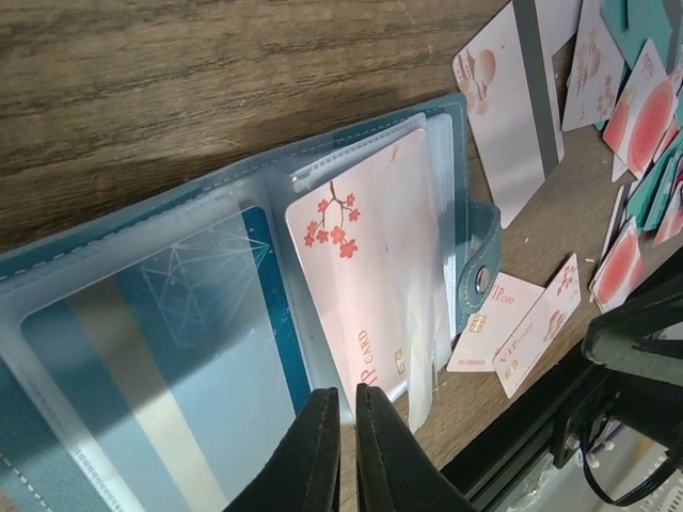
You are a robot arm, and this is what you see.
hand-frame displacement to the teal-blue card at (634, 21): Right: 14.0 cm / up: 9.2 cm / forward: 16.1 cm.
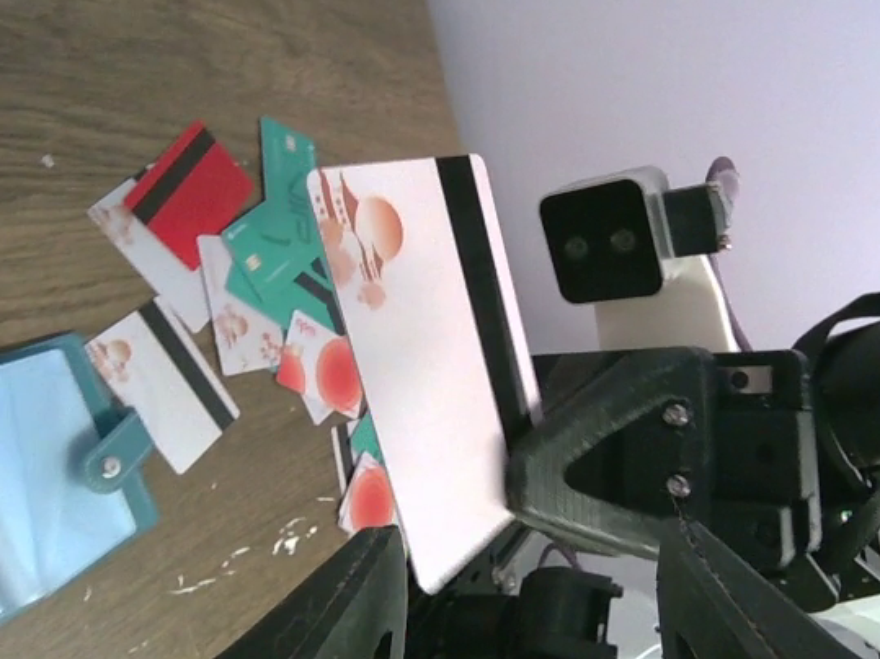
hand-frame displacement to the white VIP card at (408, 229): Left: 2.5 cm / up: 3.5 cm / forward: 5.7 cm.
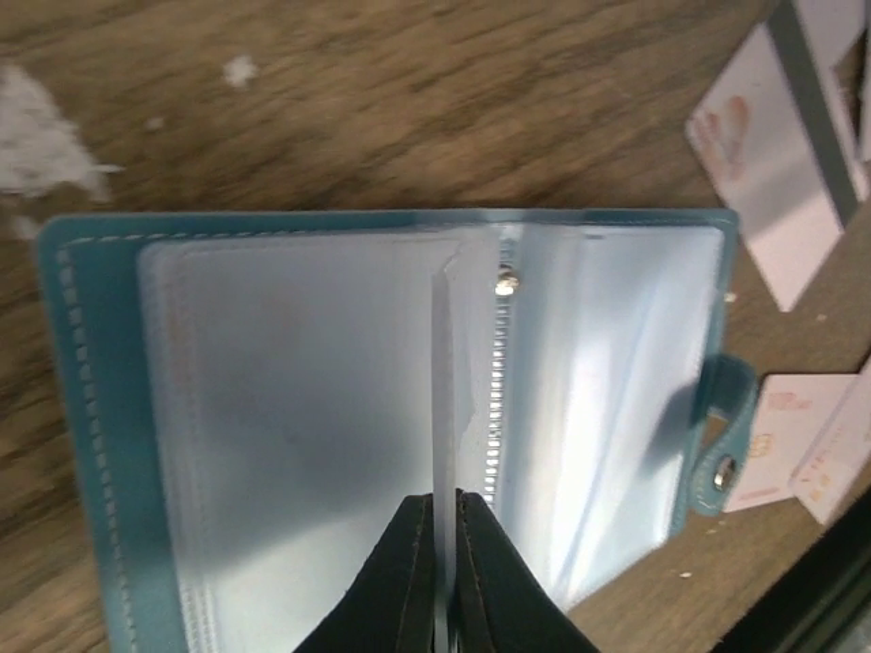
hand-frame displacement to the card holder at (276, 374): Left: 2.9 cm / up: 2.6 cm / forward: 0.9 cm.
